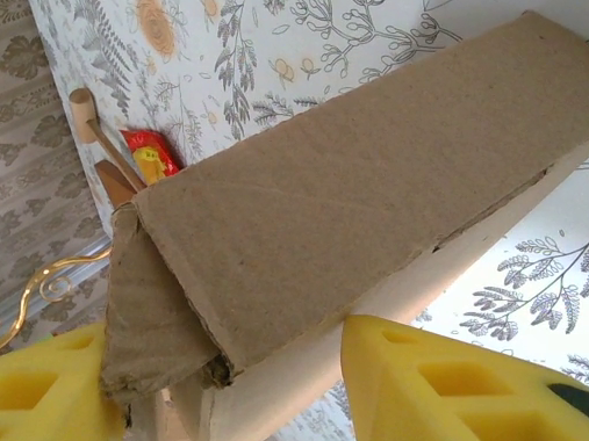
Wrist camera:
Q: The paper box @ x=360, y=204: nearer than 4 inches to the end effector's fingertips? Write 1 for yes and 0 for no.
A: 1
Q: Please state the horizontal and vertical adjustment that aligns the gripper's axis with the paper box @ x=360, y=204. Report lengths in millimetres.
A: Right: 24 millimetres, up: 27 millimetres.
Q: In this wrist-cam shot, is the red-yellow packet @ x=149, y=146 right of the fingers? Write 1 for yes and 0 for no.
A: 0
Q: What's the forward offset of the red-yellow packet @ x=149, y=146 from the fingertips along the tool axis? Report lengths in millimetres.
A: 334 millimetres.
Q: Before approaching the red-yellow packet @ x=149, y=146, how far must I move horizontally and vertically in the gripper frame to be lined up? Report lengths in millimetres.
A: Left: 79 millimetres, down: 95 millimetres.
